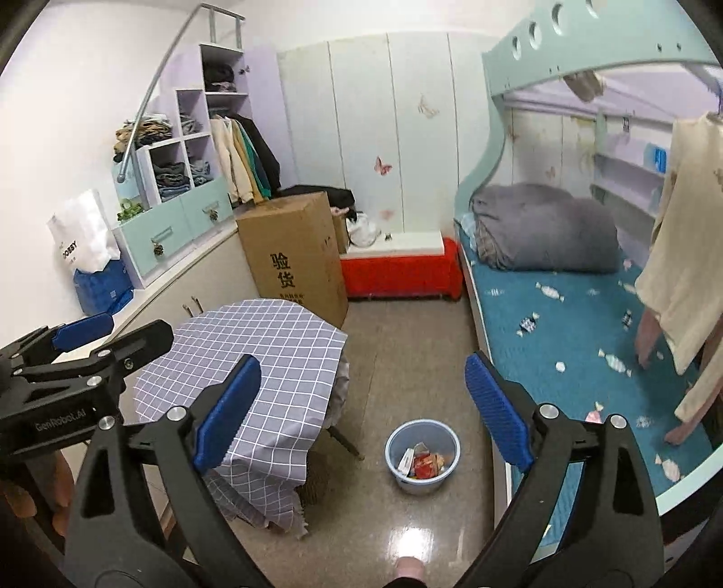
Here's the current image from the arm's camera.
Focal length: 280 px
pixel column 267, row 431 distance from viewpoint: 0.44 meters
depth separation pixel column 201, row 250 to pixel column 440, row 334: 0.41 meters
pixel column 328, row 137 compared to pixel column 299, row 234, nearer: pixel column 299, row 234
